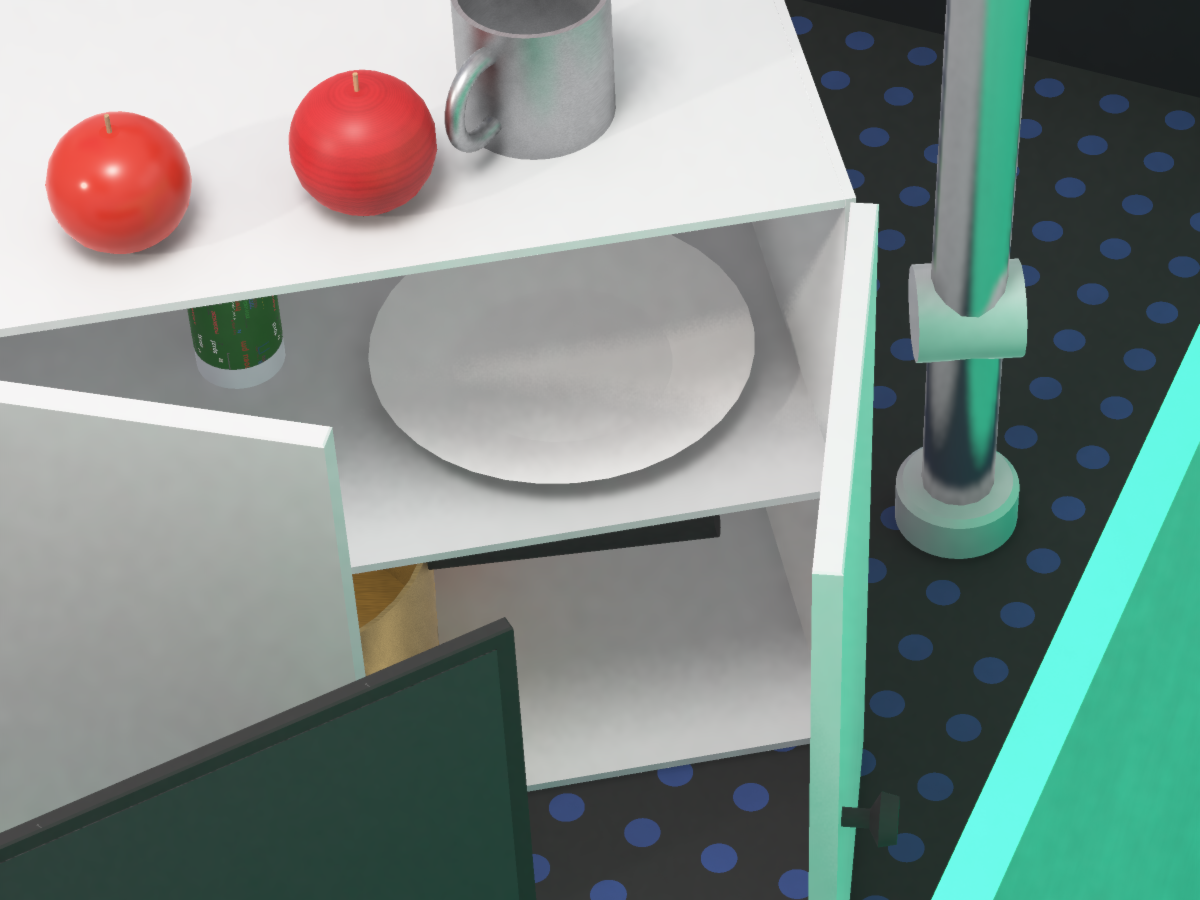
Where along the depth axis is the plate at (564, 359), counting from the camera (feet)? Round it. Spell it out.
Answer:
six feet
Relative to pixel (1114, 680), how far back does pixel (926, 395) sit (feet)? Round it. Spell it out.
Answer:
two feet
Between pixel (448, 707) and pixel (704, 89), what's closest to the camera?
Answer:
pixel (448, 707)
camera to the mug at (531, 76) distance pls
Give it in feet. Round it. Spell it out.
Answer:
five feet
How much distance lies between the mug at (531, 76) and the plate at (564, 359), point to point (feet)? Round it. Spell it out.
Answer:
one foot
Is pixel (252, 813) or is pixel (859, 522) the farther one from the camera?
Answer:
pixel (859, 522)
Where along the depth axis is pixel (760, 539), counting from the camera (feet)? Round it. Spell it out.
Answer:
seven feet
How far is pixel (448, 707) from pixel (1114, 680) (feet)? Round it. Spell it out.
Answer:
one foot
